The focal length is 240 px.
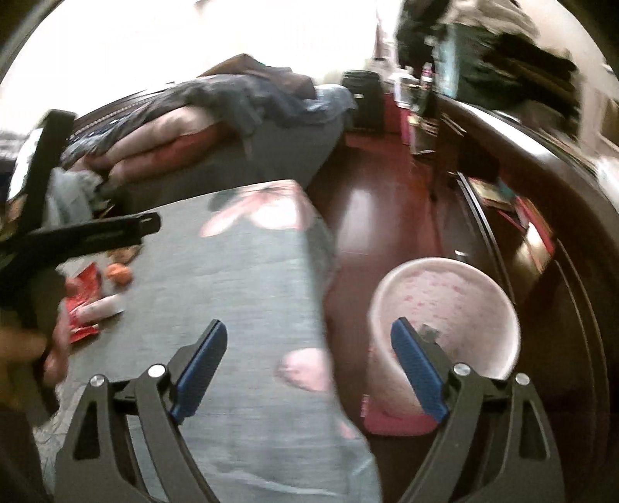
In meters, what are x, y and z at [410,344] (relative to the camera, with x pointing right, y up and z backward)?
(0.041, -0.036, -0.087)

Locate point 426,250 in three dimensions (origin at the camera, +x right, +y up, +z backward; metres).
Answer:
(0.535, 0.033, -1.002)

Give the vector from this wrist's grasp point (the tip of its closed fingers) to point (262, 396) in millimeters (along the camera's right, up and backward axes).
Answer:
(-35, -62, -16)

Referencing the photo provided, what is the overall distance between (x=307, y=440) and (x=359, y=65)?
313.2 cm

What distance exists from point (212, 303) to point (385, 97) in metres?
2.721

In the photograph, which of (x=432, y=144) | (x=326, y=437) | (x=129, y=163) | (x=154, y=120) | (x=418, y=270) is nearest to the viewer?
(x=326, y=437)

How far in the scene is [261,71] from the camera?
59.2 centimetres

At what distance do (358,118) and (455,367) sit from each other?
9.017ft

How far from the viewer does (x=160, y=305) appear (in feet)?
0.703

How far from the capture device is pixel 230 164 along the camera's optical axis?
57.2 centimetres

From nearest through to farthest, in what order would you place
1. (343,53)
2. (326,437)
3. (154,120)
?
(326,437) → (154,120) → (343,53)

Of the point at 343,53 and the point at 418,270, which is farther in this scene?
the point at 343,53

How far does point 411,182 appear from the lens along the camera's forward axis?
1.481 m

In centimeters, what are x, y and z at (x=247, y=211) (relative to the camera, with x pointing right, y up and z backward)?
(-9.1, 6.7, -33.3)

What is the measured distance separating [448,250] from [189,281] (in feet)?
2.994

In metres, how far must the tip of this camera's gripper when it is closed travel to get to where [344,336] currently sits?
0.677

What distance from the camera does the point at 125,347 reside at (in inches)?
6.88

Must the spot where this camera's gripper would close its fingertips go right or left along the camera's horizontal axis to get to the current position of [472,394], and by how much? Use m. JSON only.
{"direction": "right", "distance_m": 0.050}

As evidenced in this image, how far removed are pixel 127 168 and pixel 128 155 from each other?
0.047m

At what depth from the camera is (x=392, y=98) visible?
2041mm

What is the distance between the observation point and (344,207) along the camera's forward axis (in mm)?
1311

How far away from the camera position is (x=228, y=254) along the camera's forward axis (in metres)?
0.263

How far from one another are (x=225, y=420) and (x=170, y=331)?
0.104 m

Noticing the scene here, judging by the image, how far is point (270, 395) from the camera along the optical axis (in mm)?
145

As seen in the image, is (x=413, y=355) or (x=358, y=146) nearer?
(x=413, y=355)

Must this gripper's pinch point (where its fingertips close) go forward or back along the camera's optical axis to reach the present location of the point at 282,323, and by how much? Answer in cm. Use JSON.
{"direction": "forward", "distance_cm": 6.1}
